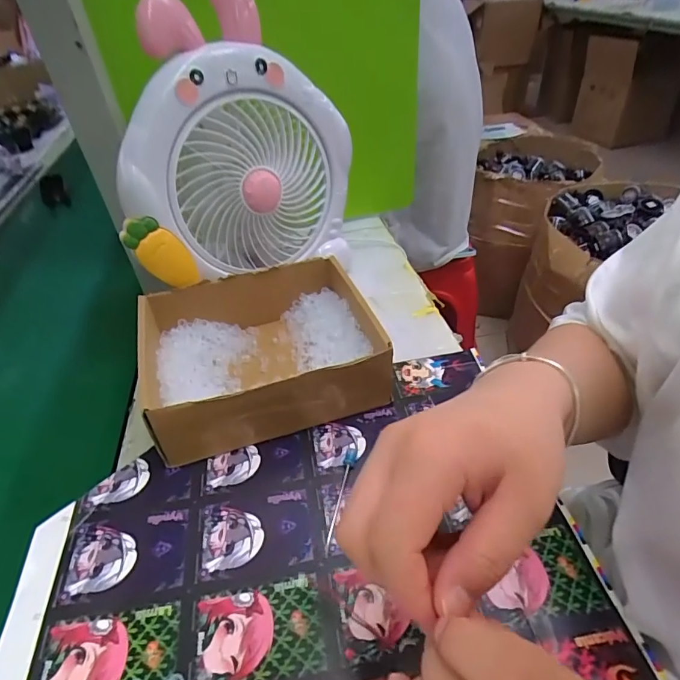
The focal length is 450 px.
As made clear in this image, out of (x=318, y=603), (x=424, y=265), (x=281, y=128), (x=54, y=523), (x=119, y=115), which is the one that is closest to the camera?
(x=318, y=603)

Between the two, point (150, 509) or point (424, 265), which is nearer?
point (150, 509)

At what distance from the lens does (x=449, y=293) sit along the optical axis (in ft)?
3.746

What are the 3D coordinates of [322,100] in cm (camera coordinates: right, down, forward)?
(-2.0, -26.9, 50.8)

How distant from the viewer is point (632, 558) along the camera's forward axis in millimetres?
269

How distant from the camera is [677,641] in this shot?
0.252m

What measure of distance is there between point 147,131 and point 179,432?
0.889ft

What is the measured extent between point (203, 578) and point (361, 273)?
0.375m

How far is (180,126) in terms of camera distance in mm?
425

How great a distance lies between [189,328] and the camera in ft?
1.564

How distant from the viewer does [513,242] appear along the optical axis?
139.8 centimetres

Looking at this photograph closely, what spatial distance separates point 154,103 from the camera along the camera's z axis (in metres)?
0.404

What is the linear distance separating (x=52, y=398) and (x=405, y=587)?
58.9cm

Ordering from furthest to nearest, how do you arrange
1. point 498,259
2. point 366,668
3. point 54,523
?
1. point 498,259
2. point 54,523
3. point 366,668

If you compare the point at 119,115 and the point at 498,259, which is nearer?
the point at 119,115

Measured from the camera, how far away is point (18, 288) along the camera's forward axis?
850 mm

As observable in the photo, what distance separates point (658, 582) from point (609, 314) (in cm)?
17.6

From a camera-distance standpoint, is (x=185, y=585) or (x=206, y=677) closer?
(x=206, y=677)

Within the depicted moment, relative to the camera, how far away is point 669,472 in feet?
0.843

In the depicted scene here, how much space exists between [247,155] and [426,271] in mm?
682

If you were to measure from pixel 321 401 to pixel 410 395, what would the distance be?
0.090 meters

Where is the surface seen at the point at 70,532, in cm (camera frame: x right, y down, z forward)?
(-20.1, 14.4, 33.7)

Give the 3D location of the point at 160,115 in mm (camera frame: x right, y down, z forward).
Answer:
(-163, -205, 411)
